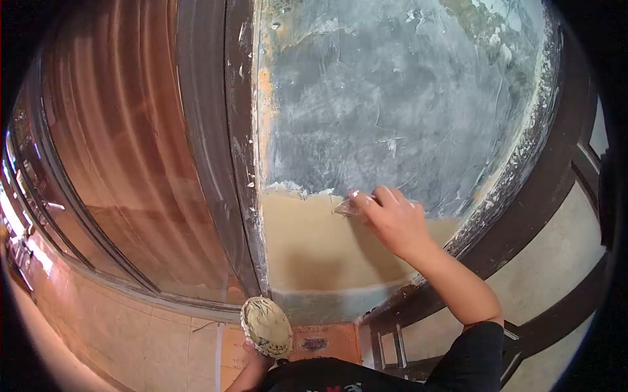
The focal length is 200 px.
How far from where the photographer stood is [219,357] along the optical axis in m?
0.975

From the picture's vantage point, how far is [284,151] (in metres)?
0.296

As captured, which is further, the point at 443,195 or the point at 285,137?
the point at 443,195

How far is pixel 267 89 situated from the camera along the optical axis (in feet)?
0.746

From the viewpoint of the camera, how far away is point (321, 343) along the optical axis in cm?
116.1

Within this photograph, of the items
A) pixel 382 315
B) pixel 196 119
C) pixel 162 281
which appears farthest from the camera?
pixel 162 281

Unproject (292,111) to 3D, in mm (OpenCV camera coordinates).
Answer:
(-18, -118, 252)

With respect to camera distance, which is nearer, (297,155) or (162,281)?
(297,155)

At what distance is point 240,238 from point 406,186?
0.386 meters

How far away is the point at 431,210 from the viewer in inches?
16.29

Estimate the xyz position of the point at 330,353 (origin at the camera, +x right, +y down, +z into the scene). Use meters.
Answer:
(0.168, 1.093, 1.113)

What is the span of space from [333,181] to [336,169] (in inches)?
1.08

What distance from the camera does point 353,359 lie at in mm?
1051

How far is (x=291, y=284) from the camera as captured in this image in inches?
26.58

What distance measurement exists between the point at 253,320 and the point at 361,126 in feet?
1.374

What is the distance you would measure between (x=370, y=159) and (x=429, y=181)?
151 mm

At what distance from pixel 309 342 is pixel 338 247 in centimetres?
113.2

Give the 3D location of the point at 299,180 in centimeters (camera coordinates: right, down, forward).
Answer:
(-1.1, -3.3, 33.7)

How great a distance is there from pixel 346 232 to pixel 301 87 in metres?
0.319

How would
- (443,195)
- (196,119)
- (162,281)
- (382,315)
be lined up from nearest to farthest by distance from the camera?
(196,119) < (443,195) < (382,315) < (162,281)

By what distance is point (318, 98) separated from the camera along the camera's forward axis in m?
0.240

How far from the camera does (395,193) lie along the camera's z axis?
296 mm
